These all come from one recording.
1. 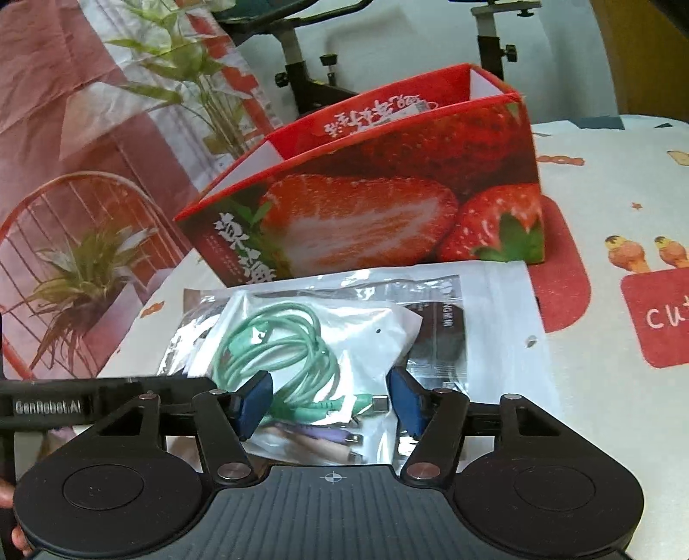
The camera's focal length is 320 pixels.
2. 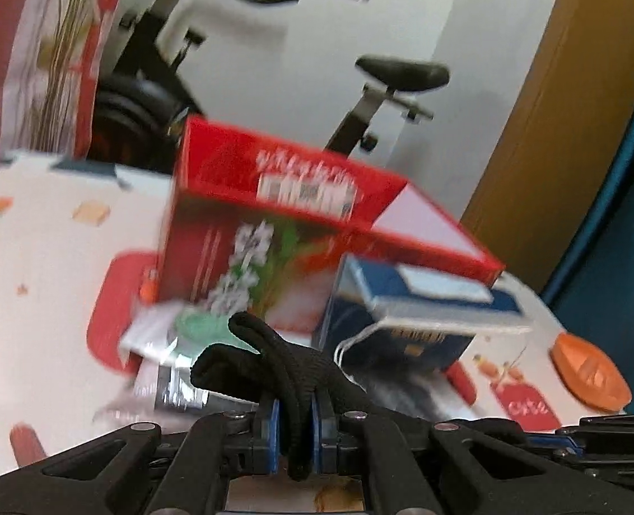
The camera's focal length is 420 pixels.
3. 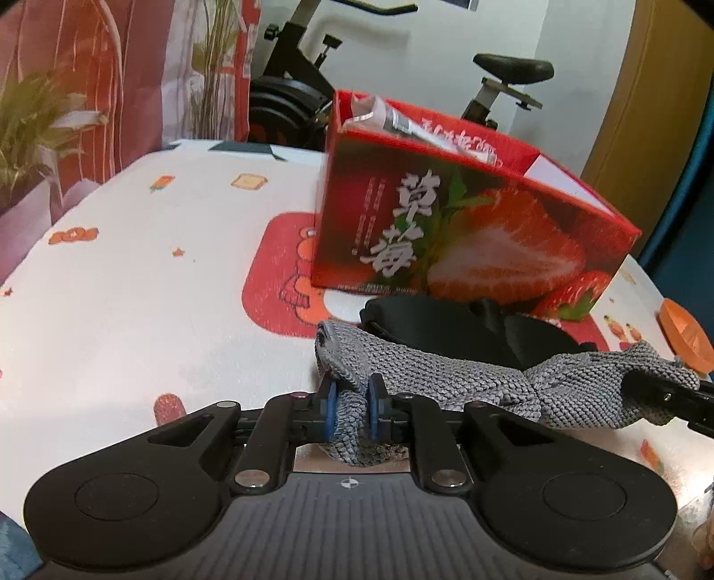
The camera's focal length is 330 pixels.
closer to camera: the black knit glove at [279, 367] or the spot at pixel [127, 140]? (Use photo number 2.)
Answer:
The black knit glove at [279, 367].
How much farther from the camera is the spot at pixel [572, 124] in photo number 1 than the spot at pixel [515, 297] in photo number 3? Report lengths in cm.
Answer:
5.0 cm.
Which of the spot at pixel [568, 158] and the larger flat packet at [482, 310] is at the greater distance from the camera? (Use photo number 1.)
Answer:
The spot at pixel [568, 158].
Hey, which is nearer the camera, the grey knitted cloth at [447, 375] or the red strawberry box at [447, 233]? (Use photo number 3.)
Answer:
The grey knitted cloth.
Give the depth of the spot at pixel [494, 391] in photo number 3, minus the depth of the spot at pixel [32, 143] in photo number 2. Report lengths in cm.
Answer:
-42.3 cm.
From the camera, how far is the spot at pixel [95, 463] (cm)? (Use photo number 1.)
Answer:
4.7 cm.
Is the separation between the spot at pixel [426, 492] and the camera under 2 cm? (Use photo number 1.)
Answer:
No.
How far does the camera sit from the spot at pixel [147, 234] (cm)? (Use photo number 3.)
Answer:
28.0 cm.
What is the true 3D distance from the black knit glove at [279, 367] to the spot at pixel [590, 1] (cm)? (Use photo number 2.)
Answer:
102.5 cm.
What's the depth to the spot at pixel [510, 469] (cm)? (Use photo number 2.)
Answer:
7.7 cm.
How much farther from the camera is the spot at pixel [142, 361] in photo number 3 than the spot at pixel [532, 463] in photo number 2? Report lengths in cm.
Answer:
11.3 cm.
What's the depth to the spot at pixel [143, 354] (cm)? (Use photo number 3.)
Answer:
18.9 cm.
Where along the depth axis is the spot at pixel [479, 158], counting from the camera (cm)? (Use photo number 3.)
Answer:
40.9 cm.
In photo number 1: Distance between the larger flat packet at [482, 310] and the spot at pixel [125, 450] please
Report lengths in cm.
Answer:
19.7 cm.
